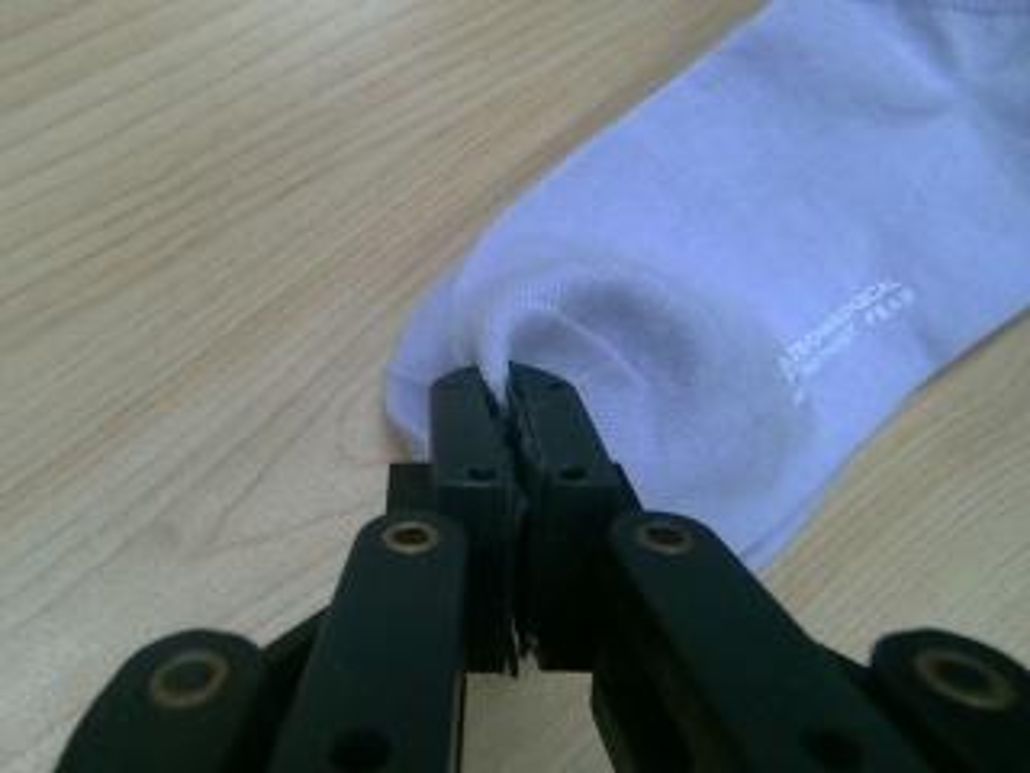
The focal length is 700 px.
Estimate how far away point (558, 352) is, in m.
0.11
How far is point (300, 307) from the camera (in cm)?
14.7
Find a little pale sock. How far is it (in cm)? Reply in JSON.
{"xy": [838, 201], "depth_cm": 14.8}
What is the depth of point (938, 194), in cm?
15.0
